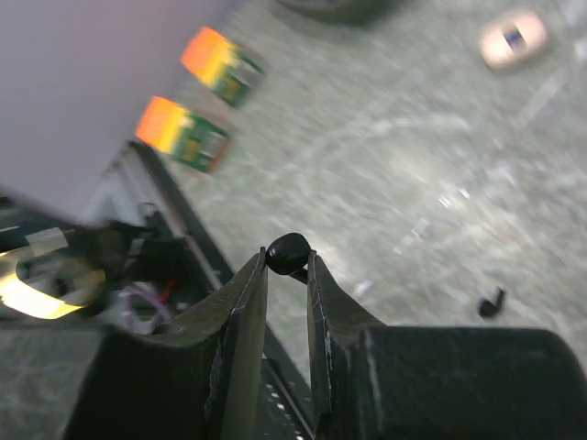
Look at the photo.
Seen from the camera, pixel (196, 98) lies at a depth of 62.6 cm.
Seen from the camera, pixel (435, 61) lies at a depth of 39.4 cm.
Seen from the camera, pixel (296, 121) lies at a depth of 48.5 cm.
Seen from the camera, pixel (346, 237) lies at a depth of 40.3 cm.
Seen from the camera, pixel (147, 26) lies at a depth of 59.4 cm.
